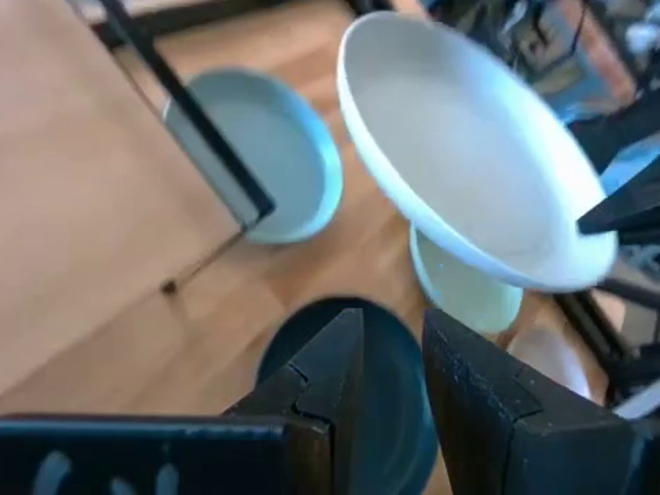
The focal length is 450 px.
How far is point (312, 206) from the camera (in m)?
0.467
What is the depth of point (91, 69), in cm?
22.2
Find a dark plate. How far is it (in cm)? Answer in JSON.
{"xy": [396, 444], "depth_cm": 42.1}
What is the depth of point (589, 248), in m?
0.268
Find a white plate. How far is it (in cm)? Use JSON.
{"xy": [479, 164], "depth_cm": 27.7}
